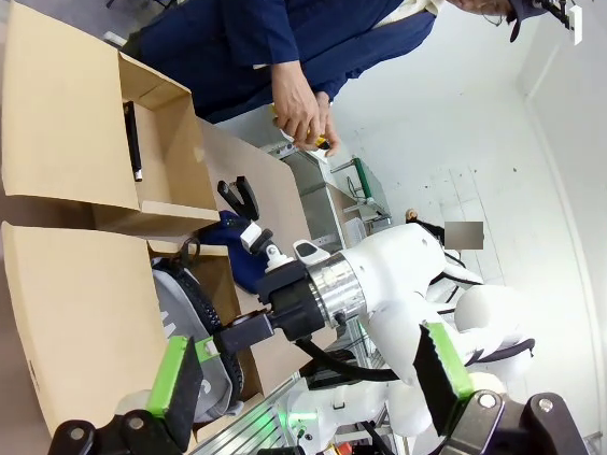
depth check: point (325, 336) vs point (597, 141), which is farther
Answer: Point (597, 141).
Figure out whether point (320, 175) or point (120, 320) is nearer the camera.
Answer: Point (120, 320).
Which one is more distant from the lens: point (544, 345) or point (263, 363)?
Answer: Point (544, 345).
